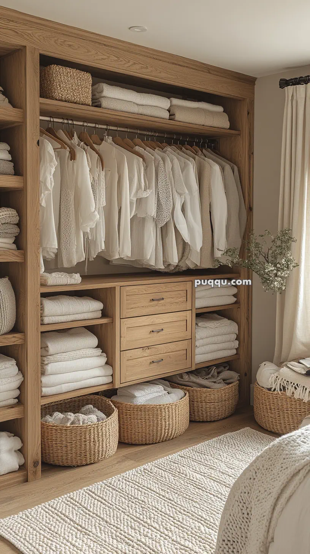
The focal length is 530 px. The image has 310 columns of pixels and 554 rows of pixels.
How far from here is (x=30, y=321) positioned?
2941 millimetres

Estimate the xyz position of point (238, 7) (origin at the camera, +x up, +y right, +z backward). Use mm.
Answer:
(1399, 434, -2758)

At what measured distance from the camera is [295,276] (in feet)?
12.5

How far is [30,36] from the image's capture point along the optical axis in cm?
286

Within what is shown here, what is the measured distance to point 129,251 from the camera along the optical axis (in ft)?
11.4

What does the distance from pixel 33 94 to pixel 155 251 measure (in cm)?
132

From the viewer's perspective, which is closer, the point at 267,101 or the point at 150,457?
the point at 150,457

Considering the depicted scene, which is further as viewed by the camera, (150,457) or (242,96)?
(242,96)

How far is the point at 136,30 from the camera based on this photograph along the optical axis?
305cm

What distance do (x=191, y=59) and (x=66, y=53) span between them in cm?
98

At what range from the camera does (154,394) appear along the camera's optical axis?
11.8 feet

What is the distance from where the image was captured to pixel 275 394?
11.7ft

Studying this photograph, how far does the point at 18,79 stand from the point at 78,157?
551 millimetres

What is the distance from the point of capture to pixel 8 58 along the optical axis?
9.93 ft

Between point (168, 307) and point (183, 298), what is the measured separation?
0.52 feet

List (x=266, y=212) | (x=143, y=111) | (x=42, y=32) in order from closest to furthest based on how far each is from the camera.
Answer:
(x=42, y=32)
(x=143, y=111)
(x=266, y=212)

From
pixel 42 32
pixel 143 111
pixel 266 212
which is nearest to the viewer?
pixel 42 32

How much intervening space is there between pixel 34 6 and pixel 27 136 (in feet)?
2.13

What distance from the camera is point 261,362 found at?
4.26m

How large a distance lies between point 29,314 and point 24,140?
0.95m

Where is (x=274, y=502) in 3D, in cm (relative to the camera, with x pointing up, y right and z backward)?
(-68, 36, -161)

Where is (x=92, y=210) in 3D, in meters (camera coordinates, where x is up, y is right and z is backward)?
(0.40, -0.37, -3.16)

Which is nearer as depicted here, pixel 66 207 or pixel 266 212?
pixel 66 207
